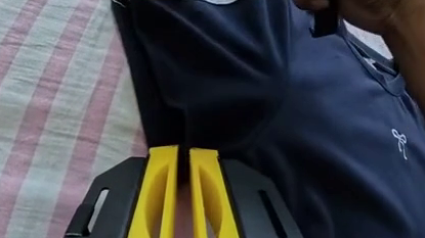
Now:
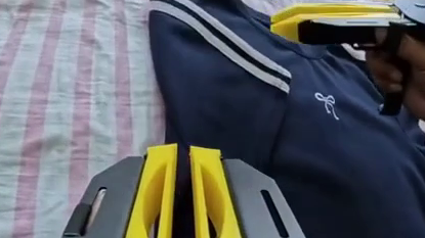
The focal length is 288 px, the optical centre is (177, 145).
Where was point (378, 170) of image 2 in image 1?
out of view
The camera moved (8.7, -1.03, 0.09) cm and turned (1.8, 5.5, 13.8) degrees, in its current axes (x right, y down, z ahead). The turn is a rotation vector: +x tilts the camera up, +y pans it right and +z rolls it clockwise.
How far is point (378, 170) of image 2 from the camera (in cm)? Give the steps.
Match in image 1: out of view, so can't triangulate
Estimated depth ≈ 45.5 cm
